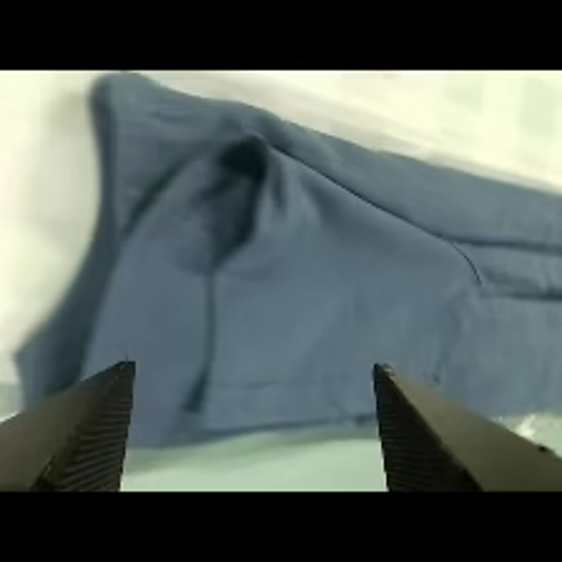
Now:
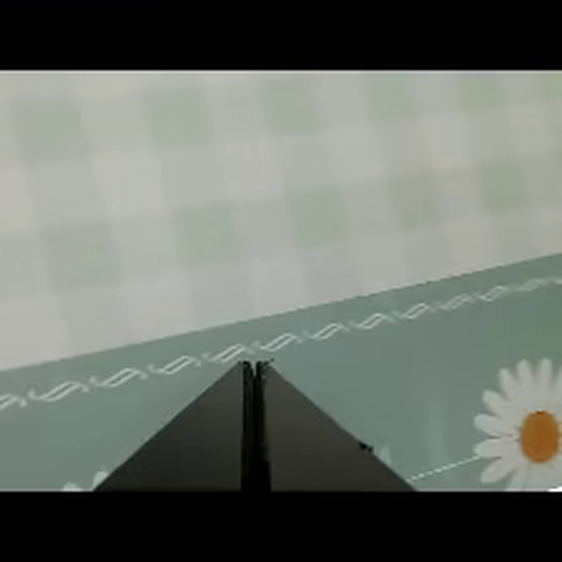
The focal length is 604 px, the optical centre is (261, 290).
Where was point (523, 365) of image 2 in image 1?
out of view
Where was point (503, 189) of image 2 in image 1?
out of view
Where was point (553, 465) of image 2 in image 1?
out of view
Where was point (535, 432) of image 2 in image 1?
out of view
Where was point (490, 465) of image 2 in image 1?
out of view
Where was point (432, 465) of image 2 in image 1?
out of view
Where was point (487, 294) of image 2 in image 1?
out of view
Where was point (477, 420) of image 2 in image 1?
out of view
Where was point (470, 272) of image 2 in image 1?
out of view
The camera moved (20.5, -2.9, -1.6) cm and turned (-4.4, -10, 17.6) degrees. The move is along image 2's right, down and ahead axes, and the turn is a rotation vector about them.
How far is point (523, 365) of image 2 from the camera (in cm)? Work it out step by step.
In image 1: out of view, so can't triangulate
Depth by eye ≈ 46.1 cm
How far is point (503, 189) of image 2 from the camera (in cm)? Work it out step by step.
In image 1: out of view, so can't triangulate
Depth by eye ≈ 46.5 cm
